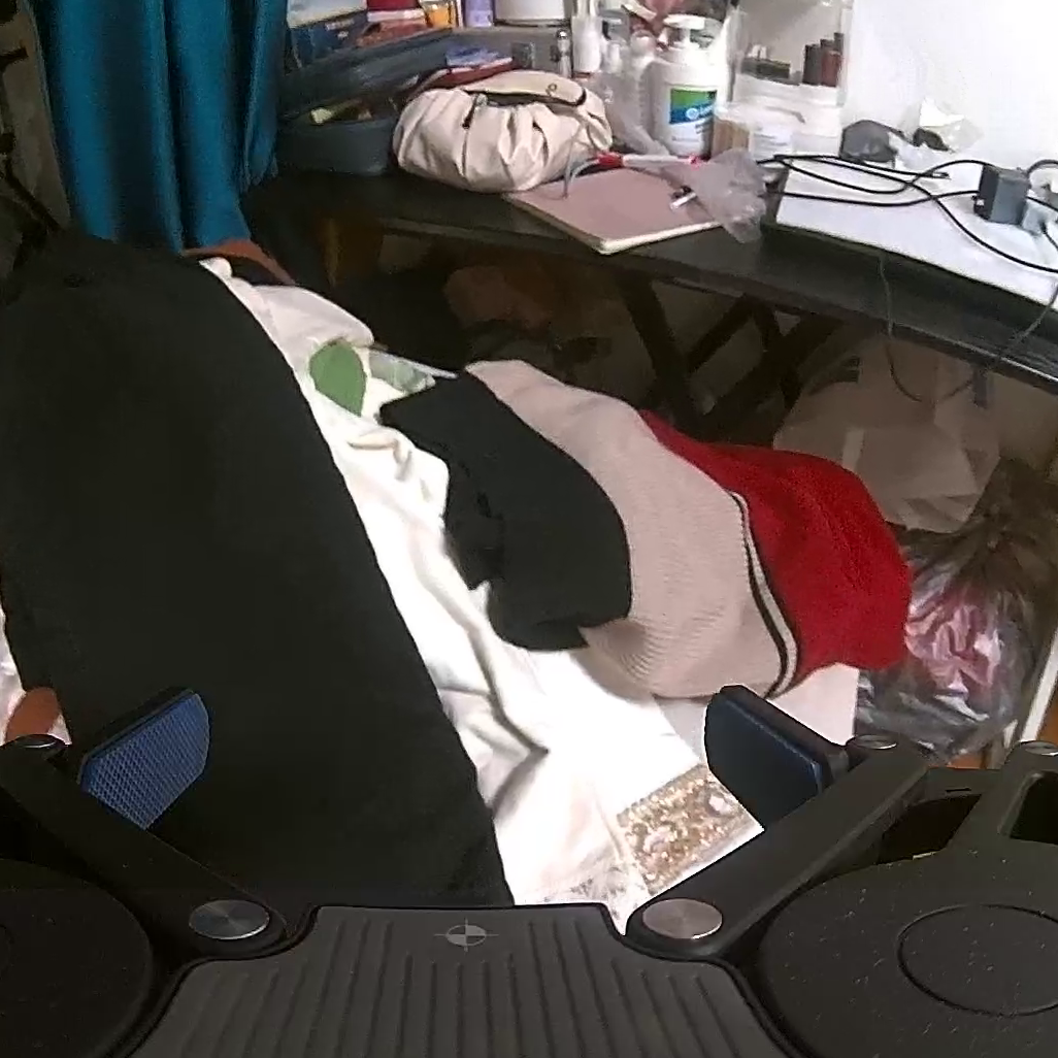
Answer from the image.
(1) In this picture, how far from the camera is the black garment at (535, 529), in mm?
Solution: I'd say 474 mm.
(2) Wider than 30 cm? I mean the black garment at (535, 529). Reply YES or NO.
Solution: NO
